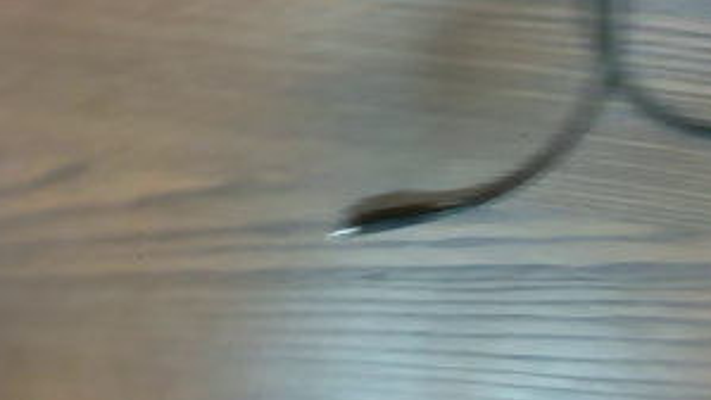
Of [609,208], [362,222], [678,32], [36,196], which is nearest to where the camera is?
[678,32]

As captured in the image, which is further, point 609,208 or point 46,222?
point 46,222

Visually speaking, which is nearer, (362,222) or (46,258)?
(362,222)

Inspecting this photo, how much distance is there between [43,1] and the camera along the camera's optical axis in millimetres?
322

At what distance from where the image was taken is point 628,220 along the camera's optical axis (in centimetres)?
30.0

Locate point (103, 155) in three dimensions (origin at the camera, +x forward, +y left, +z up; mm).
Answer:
(339, 110, 19)

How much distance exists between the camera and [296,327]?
0.346 m

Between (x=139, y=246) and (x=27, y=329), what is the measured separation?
8.3 cm

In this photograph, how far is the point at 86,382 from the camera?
0.381 m

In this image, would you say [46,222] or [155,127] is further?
[46,222]

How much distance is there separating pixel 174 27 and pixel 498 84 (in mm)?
130

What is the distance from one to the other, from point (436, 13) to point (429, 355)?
0.145 m

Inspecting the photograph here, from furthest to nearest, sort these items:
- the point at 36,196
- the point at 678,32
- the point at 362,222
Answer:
the point at 36,196 > the point at 362,222 > the point at 678,32

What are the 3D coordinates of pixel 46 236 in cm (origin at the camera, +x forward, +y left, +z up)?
(35.8, 14.4, -1.8)

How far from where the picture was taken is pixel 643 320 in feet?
1.020

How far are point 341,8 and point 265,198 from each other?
85mm

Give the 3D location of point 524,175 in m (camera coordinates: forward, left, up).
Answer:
(0.303, -0.066, 0.009)

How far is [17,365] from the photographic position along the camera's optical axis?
0.387 meters

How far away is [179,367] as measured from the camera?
367 millimetres

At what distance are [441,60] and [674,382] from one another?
0.164 meters

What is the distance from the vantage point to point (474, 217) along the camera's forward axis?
312mm

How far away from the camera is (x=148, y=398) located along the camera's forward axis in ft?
1.235
